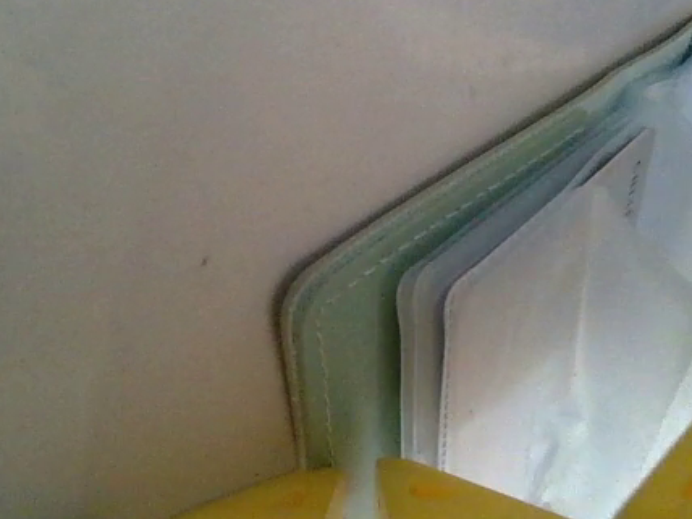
Looking at the surface at (x=393, y=518) and the surface at (x=21, y=338), the one further back is the surface at (x=393, y=518).
The distance between the camera and the surface at (x=248, y=426) comes out to 2.9 in.
Going straight from the surface at (x=364, y=131) to the surface at (x=393, y=518) covers 1.7 in.
The distance from the surface at (x=495, y=513) to the surface at (x=382, y=262) is 1.2 in.
